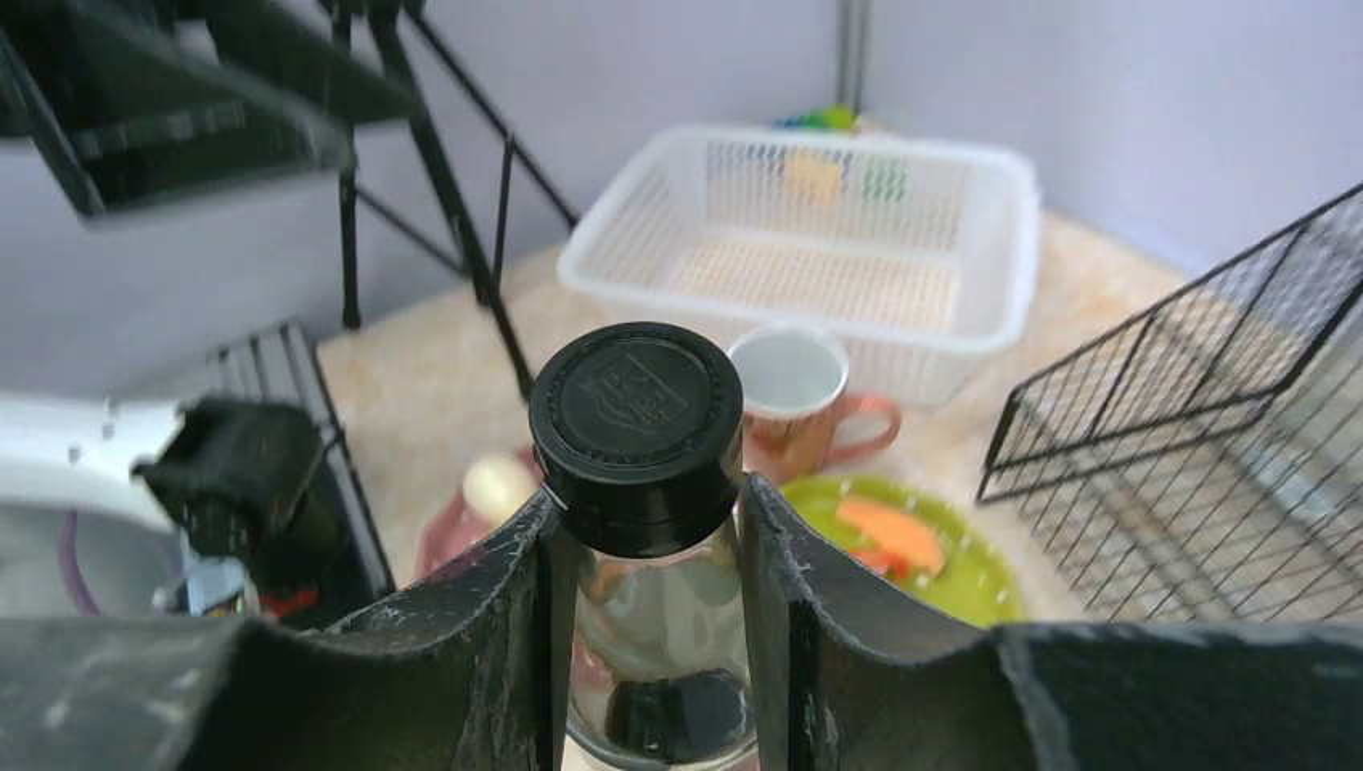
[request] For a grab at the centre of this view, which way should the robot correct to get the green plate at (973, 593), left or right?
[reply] right
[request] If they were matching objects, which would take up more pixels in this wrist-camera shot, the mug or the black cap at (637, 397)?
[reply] the black cap
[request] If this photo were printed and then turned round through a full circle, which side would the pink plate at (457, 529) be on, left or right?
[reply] left
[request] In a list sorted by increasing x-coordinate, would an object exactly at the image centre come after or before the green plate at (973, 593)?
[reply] before
